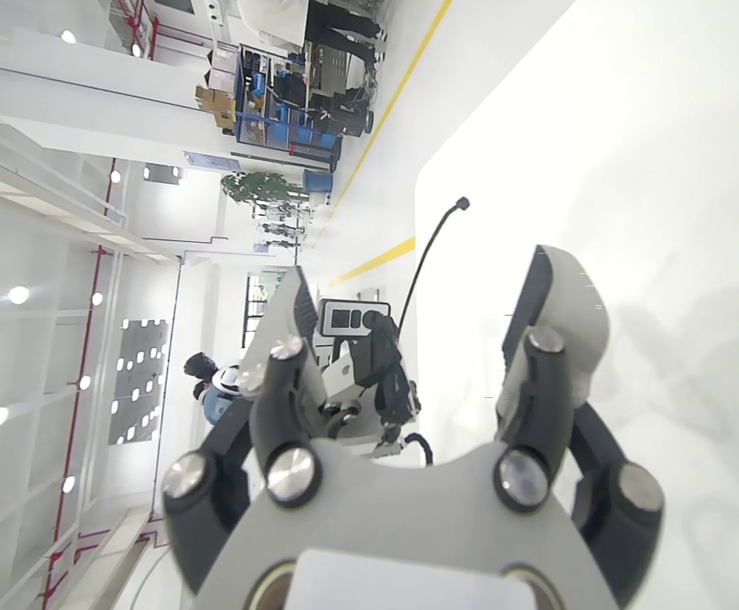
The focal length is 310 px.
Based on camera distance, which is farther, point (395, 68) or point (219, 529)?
point (395, 68)

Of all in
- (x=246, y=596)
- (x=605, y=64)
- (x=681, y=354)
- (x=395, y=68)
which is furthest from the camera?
(x=395, y=68)

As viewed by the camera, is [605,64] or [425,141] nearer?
[605,64]

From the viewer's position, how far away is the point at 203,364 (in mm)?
2795

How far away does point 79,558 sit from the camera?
232.80 inches

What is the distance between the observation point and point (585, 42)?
0.739 feet

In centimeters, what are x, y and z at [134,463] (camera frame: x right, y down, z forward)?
(-407.9, 270.5, 655.8)

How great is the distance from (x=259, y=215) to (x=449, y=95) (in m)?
5.206

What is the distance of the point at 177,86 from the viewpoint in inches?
166.21

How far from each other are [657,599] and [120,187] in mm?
8034

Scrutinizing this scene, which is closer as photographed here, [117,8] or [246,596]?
[246,596]

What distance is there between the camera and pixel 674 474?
0.611ft

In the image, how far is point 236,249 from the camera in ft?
21.849

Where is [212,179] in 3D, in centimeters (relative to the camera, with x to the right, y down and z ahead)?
(-313.6, -260.5, 632.8)

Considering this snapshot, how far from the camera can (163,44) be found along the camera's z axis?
17.567 ft

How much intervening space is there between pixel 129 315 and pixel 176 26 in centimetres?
535.9

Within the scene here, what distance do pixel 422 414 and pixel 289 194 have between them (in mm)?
5562

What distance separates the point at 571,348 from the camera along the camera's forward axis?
77 millimetres

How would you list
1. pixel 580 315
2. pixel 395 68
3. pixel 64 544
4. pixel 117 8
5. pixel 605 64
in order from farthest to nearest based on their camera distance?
pixel 64 544, pixel 117 8, pixel 395 68, pixel 605 64, pixel 580 315

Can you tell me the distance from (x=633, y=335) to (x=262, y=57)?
528.0 cm

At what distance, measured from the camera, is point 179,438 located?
6.556 meters

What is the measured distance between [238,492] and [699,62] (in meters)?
0.324

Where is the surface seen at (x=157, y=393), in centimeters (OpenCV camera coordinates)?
(-384.5, 153.0, 656.9)
